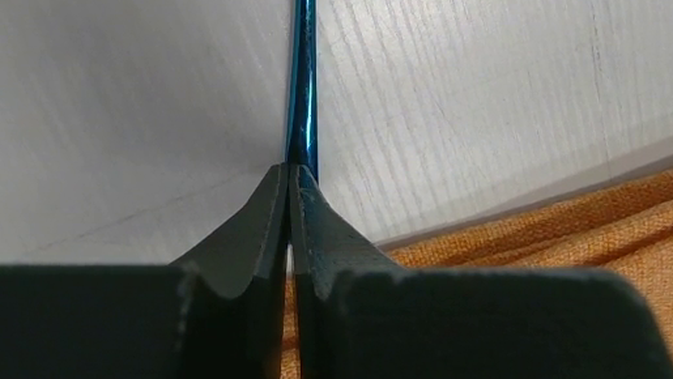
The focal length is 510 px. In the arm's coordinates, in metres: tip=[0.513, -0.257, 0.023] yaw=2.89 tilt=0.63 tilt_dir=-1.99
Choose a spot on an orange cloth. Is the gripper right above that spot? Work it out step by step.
Orange cloth: pixel (643, 229)
Spot straight below the gripper: (287, 172)
Offset right in the image ≈ 0.104 m
Offset up in the image ≈ -0.017 m
Image right, in the arm's axes = (cos(yaw), sin(yaw)) = (cos(2.89), sin(2.89)) = (-0.969, 0.249)
Image up, in the arm's axes = (-sin(yaw), cos(yaw)) = (-0.249, -0.969)
Move = offset right * image right + offset up * image up = 0.104 * (-0.969, 0.249) + (-0.017) * (-0.249, -0.969) = (-0.097, 0.042) m
Target = tip + move = (0.513, -0.257) + (-0.097, 0.042) = (0.416, -0.215) m
Distance to move = sqrt((-0.097)^2 + 0.042^2) = 0.106 m
Lined up (within 0.02 m)? 0.106 >= 0.02, so no
